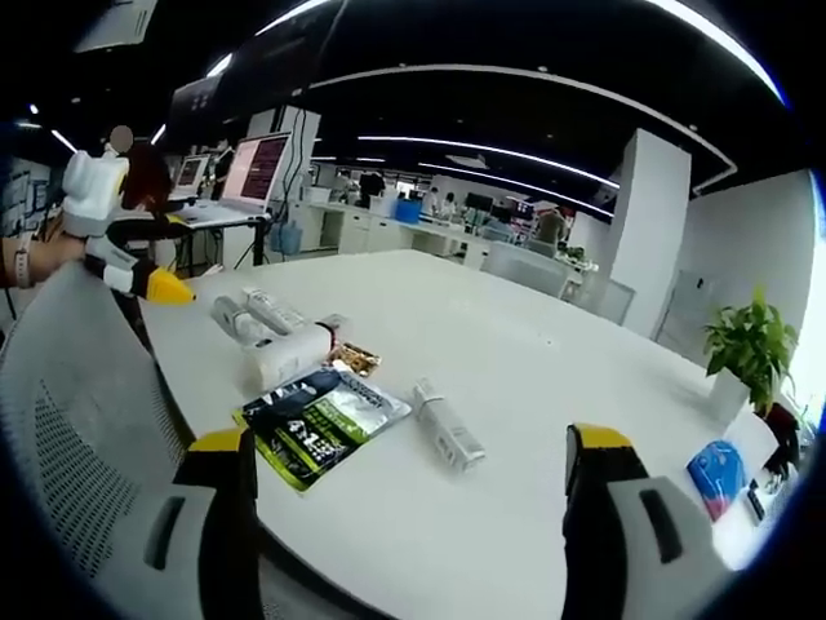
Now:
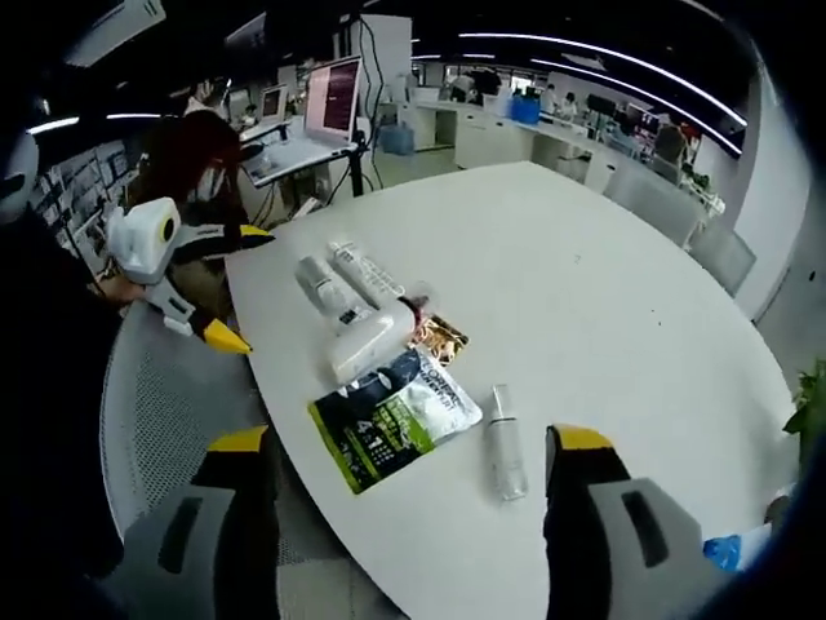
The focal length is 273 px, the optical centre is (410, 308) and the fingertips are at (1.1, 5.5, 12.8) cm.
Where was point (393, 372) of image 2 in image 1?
[315, 382]
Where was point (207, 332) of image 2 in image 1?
[152, 277]
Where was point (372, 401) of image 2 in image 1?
[299, 404]
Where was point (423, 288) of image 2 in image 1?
[336, 319]
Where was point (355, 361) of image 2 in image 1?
[281, 367]
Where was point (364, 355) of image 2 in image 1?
[289, 364]
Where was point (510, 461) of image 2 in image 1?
[451, 429]
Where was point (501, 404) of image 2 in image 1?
[425, 392]
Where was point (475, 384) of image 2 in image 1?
[396, 388]
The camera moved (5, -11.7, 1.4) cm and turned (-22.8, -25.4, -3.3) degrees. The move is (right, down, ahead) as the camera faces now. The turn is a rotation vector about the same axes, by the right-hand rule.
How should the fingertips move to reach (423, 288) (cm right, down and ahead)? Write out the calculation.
Match in image 1: (336, 319)
Lens distortion: small
With the camera's turn undone = (336, 319) rotated by (22.8, 25.4, 3.3) degrees = (463, 204)
Disparity in y = 204 - 288 = -84 px
Pixels from centre = 204 - 308 = -104 px
Depth = (focal length * move down - pixels from centre * move ahead) / disparity = (273 * (-11.7) - (-104) * 1.4) / (-84) = (-3194.1 - (-145.6)) / (-84) = -3048.5 / (-84) = 36.3 cm
Right of the camera = (x - centre x) * depth / focal length = (423 - 410) * 36.3 / 273 = 1.7 cm
Down from the camera = (y - centre y) * depth / focal length = (288 - 308) * 36.3 / 273 = -2.7 cm
From the fingertips = (right, down, depth) - fingertips = (1.7, -2.7, 36.3) - (1.1, 5.5, 12.8) = (0.6, -8.2, 23.5) cm
Between the fingers? no
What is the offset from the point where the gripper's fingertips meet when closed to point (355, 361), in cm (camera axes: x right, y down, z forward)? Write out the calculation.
Match in image 1: (281, 367)
Lens distortion: small
With the camera's turn undone = (281, 367) rotated by (22.8, 25.4, 3.3) degrees = (412, 251)
Disparity in y = 251 - 361 = -110 px
Pixels from centre = 251 - 308 = -57 px
Depth = (focal length * move down - pixels from centre * move ahead) / disparity = (273 * (-11.7) - (-57) * 1.4) / (-110) = (-3194.1 - (-79.8)) / (-110) = -3114.3 / (-110) = 28.3 cm
Right of the camera ~ -5.9 cm
Down from the camera ~ 5.6 cm
From the fingertips = (right, down, depth) - fingertips = (-5.9, 5.6, 28.3) - (1.1, 5.5, 12.8) = (-7.0, 0.1, 15.5) cm
Between the fingers? no
